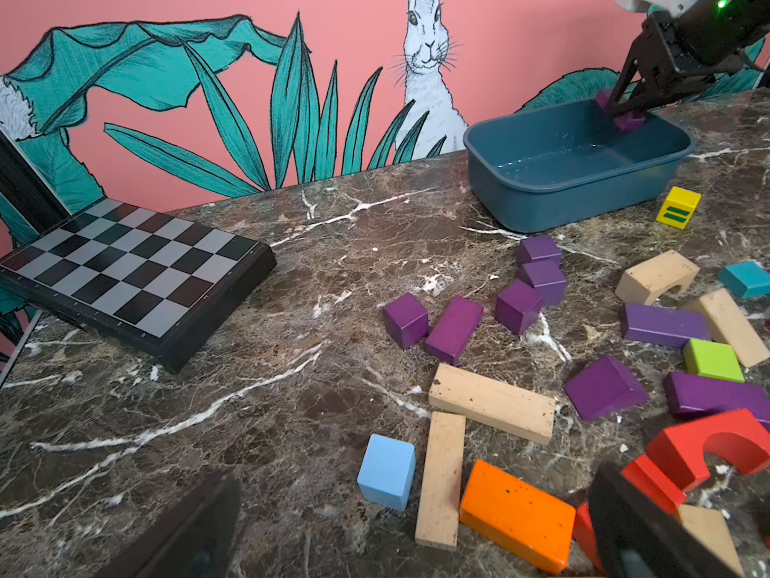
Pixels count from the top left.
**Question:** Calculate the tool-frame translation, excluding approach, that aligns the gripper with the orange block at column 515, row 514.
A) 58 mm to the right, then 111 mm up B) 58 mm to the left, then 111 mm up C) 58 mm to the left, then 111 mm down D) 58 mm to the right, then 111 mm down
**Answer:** D

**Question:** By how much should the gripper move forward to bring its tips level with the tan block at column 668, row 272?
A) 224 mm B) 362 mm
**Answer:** A

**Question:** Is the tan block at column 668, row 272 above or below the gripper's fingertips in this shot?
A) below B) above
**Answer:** B

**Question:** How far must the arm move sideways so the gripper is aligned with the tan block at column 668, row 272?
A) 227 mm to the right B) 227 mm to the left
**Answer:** A

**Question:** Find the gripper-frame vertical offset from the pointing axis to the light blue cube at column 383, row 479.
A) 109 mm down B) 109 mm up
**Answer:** A

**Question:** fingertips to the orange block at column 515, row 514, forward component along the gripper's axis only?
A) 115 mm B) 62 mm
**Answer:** B

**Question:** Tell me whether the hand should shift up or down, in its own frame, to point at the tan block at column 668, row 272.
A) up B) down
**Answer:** B

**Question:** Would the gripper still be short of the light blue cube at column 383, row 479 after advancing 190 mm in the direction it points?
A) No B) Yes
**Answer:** A

